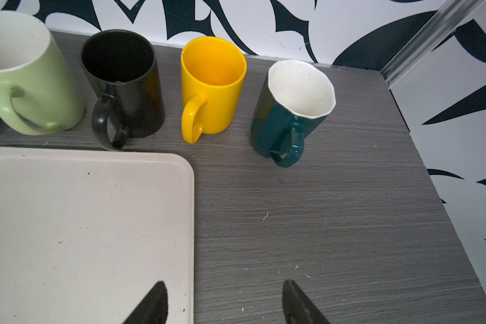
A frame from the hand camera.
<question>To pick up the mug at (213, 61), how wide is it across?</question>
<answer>The mug at (213, 61): about 7.4 centimetres.</answer>
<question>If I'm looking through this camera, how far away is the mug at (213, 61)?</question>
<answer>Roughly 27.1 centimetres.</answer>
